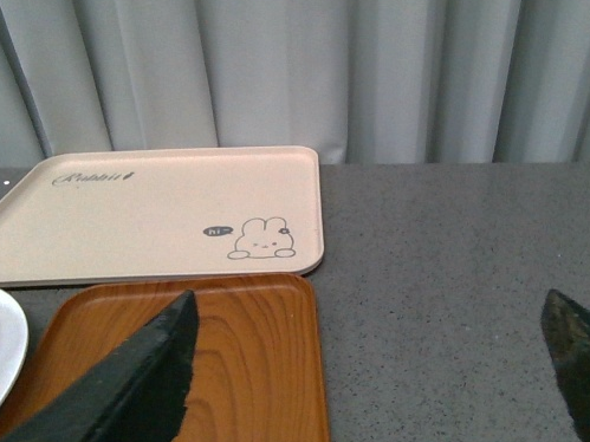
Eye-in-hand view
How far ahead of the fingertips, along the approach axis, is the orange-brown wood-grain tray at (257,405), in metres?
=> Approximately 0.135 metres
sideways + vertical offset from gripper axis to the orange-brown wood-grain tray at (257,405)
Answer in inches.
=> 2.1 inches left, then 8.8 inches down
